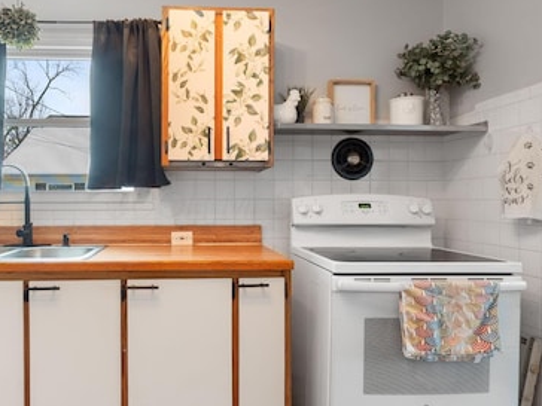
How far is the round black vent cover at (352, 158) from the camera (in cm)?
280.3
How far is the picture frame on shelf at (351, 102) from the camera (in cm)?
278.7
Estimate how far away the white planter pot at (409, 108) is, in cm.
264.6
